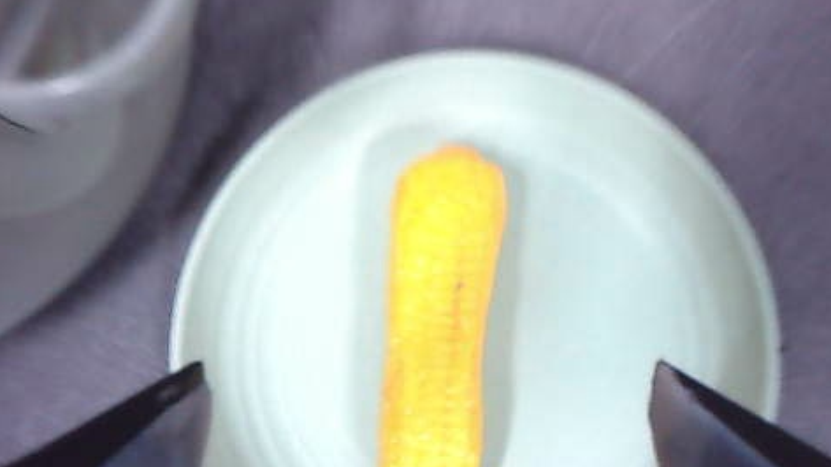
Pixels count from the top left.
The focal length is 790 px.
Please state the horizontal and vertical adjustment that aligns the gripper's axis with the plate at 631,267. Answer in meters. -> 0.073 meters to the right and 0.044 meters down
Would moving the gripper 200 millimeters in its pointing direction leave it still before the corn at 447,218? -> nope
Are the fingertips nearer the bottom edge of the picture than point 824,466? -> nope
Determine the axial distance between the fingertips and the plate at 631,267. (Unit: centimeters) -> 14.6 centimeters
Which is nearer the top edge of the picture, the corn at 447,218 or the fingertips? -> the corn at 447,218
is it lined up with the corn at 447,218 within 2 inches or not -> yep
